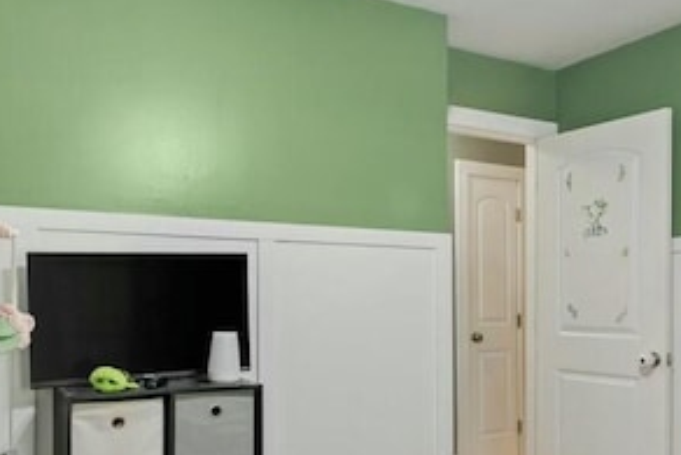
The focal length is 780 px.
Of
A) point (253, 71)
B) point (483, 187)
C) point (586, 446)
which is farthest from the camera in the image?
point (483, 187)

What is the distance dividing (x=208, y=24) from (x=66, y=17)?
1.61 ft

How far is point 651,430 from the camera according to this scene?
3.28 m

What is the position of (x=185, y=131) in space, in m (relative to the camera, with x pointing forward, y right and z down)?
(2.79, -0.54, -0.33)

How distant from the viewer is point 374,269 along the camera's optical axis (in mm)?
3124

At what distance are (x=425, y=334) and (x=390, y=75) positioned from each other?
108 cm

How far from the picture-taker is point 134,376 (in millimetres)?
2515

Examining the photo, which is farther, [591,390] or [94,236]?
[591,390]

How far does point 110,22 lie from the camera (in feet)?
8.83

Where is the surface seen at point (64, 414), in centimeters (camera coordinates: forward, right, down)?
(218, -77, 53)

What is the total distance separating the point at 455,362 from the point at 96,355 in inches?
116

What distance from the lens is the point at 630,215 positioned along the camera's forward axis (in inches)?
136

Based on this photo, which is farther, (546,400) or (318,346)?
(546,400)

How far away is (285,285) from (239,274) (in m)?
0.28

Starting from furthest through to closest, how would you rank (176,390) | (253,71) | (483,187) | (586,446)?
(483,187), (586,446), (253,71), (176,390)

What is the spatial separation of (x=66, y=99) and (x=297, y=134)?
84 centimetres

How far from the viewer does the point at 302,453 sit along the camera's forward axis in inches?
114

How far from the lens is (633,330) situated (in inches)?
134

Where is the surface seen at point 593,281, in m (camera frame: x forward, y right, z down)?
(3.61, 1.19, 0.26)

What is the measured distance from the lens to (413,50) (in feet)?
10.9

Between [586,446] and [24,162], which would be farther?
[586,446]

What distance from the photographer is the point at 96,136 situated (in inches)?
103

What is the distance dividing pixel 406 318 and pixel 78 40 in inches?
62.7
